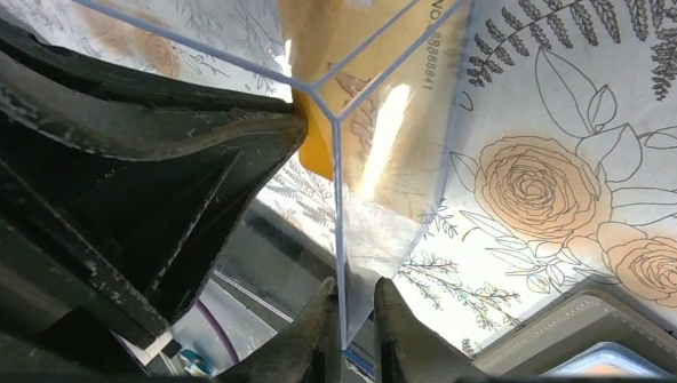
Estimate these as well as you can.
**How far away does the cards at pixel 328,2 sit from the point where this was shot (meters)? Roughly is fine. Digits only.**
0.14

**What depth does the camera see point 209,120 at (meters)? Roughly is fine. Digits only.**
0.13

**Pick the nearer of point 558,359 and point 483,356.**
point 558,359

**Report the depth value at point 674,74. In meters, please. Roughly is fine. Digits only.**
0.10

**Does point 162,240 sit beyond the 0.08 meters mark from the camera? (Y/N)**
Y

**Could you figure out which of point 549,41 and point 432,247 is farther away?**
point 432,247

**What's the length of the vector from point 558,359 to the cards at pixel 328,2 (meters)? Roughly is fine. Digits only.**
0.15

